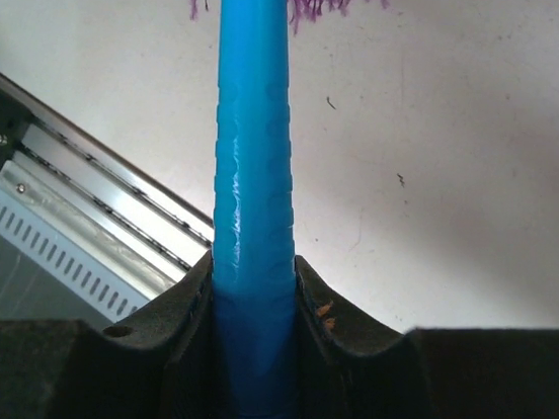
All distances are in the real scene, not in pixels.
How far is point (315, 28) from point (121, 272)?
0.885 ft

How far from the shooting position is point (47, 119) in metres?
0.37

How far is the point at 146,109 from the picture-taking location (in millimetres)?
351

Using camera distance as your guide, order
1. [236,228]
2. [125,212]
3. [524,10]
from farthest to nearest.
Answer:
[125,212]
[524,10]
[236,228]

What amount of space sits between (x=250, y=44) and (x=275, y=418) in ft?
0.33

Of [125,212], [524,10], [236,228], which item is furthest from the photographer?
[125,212]

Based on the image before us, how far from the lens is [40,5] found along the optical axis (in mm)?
364

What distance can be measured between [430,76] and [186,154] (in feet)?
0.68

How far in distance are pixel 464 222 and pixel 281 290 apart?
253mm

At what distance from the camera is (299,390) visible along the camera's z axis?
99 millimetres

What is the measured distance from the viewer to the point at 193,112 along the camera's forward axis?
0.34 meters

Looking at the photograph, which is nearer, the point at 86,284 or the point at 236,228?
the point at 236,228

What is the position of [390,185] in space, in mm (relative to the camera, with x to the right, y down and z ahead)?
(87, -19, 322)

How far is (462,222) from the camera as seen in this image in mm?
315

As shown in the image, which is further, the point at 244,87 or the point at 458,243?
the point at 458,243

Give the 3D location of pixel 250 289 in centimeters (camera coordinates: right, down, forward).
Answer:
(-0.8, 2.1, 10.3)

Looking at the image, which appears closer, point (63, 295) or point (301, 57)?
point (301, 57)

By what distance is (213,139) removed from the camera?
1.124 feet

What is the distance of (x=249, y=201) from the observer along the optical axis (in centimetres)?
10.7

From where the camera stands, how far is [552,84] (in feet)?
0.99

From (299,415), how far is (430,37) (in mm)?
304

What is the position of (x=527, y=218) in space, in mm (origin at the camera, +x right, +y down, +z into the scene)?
(186, 7, 308)

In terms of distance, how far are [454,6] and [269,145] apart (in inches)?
10.91
